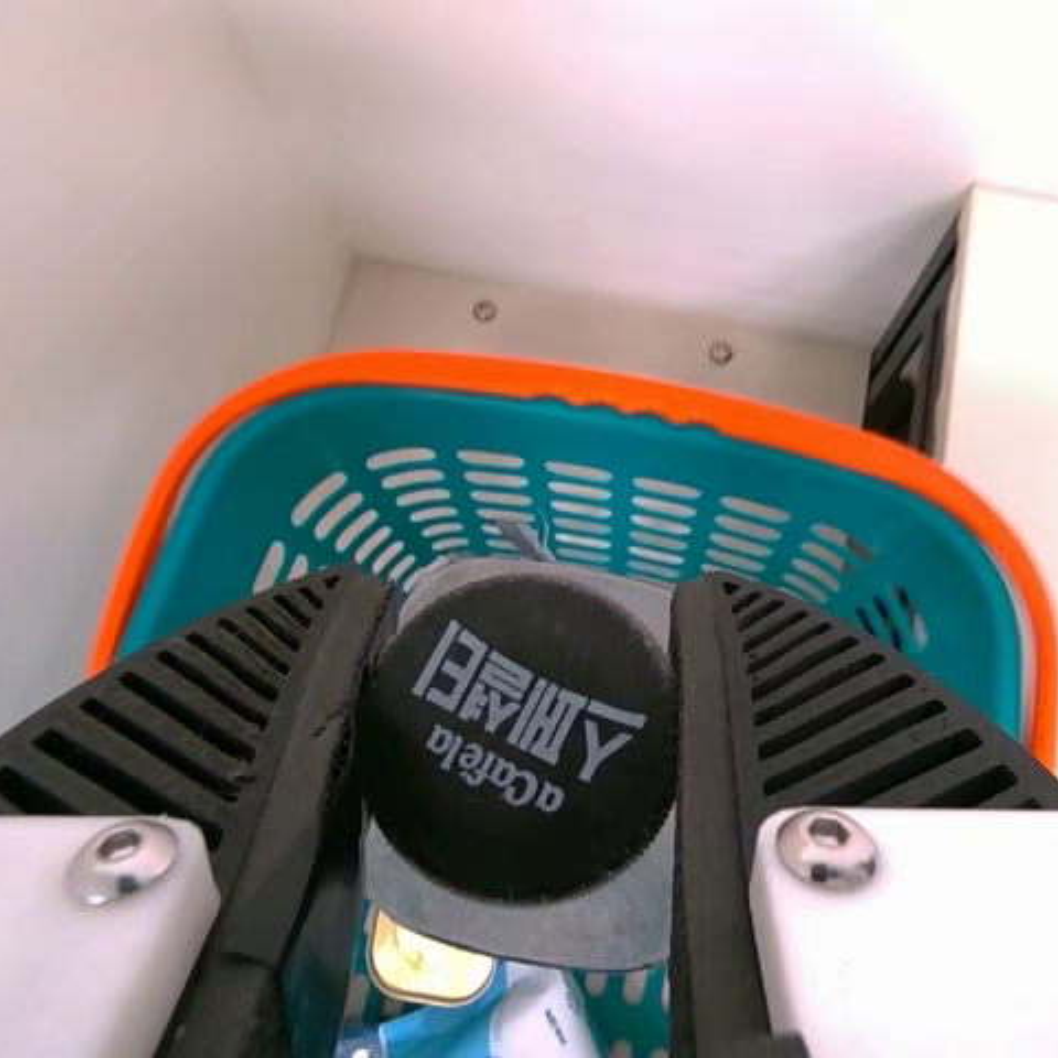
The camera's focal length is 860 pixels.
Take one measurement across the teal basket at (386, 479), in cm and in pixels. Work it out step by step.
Real size ≈ 25.3 cm
Edge pixels: (175, 510), (1008, 588)
Size in the image = √((1008 - 175)² + (588 - 510)²) = 837 px
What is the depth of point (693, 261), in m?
0.443
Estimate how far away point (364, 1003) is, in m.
0.375
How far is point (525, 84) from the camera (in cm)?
35.5
